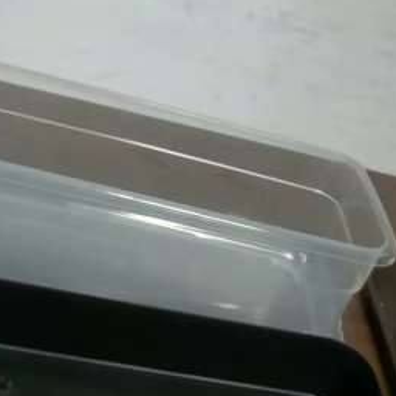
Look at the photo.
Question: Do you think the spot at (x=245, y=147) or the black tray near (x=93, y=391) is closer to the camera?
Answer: black tray near (x=93, y=391)

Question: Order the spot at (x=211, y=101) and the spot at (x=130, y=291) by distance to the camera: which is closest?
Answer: spot at (x=130, y=291)

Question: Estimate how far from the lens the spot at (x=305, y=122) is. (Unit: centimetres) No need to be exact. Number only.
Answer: 60

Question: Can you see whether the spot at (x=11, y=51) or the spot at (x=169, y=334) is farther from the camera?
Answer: spot at (x=11, y=51)

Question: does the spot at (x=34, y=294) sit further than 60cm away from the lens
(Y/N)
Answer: N

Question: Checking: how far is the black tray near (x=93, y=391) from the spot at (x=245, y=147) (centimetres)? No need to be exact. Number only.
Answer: 20

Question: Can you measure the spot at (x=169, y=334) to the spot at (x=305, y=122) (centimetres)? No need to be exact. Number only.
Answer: 39

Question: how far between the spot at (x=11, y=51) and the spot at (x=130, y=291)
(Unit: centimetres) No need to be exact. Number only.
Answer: 40

